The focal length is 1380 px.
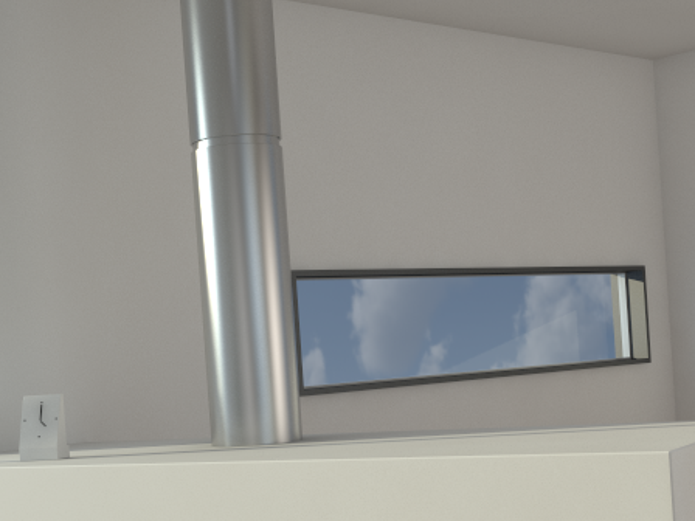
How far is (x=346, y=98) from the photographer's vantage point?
4707mm

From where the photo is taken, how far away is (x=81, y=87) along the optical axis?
3941 millimetres

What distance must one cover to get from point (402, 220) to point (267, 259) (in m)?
1.68

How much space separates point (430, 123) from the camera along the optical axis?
500 centimetres

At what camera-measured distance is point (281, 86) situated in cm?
450

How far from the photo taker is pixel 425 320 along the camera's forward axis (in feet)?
16.5

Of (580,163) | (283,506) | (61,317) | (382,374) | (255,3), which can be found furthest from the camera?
(580,163)

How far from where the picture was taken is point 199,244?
3.27 meters

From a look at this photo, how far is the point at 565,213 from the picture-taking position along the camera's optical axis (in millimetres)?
5525

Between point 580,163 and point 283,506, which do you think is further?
point 580,163

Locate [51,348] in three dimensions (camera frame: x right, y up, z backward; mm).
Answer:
(-820, -242, -3773)

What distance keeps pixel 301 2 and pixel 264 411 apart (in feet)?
6.07

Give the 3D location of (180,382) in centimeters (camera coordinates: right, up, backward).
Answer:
(-50, -36, -408)

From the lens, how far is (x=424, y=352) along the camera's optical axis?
16.4 feet

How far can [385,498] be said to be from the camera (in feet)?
8.33

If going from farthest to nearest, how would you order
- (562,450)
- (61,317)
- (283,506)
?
1. (61,317)
2. (283,506)
3. (562,450)

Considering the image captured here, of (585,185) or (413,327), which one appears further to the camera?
(585,185)

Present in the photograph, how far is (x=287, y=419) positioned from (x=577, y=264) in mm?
2596

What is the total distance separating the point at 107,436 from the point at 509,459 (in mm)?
1751

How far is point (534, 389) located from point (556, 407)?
0.49 feet

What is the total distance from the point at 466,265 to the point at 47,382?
1.85 metres

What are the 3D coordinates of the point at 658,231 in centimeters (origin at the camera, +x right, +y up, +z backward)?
(132, 12, -598)
